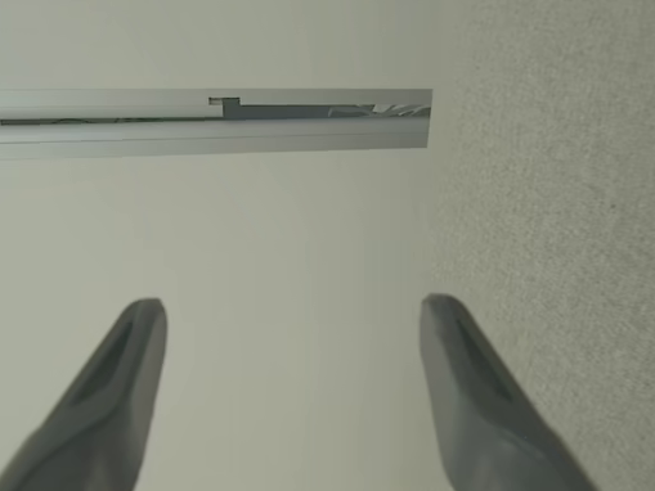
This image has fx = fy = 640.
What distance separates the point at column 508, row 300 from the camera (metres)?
0.268 metres.

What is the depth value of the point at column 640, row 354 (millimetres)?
185 millimetres.

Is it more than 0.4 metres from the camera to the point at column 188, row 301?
Yes.

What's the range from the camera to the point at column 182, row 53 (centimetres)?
66.6 centimetres.

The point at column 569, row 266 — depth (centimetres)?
22.1 centimetres.

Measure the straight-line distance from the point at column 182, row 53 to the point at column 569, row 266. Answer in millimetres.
547 millimetres.

